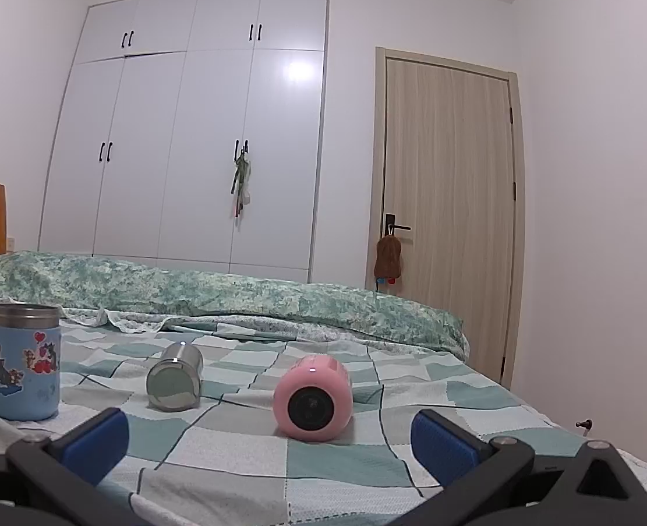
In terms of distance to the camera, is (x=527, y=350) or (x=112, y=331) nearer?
(x=112, y=331)

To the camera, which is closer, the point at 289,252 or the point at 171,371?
the point at 171,371

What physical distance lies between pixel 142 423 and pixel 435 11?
2.907 metres

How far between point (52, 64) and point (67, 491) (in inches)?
118.16

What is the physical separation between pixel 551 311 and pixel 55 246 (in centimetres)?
285.3

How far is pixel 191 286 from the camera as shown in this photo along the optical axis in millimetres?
1185

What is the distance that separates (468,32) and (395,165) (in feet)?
3.694

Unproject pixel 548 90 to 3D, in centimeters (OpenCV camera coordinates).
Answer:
(129.2, -99.9, 208.7)

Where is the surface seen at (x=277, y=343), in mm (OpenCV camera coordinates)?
(-109, 193, 1020)

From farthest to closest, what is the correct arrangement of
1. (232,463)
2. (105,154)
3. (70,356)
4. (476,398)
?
1. (105,154)
2. (70,356)
3. (476,398)
4. (232,463)

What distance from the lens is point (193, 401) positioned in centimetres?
45.7

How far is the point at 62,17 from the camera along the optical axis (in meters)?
2.147

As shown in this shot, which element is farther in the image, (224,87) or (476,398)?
(224,87)

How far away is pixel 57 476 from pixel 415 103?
2598mm

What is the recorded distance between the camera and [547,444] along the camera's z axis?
35.2 centimetres

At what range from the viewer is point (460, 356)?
1167 millimetres

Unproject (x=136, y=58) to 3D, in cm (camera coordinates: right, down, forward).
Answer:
(-114.8, -135.2, 237.9)

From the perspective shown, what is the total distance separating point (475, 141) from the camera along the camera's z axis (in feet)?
7.820

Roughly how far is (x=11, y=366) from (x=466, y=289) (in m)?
2.280

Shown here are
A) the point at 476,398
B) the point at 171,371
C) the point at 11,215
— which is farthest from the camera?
the point at 11,215

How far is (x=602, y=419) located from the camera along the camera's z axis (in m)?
1.441

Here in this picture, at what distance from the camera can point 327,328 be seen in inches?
42.83

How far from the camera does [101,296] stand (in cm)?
117.2
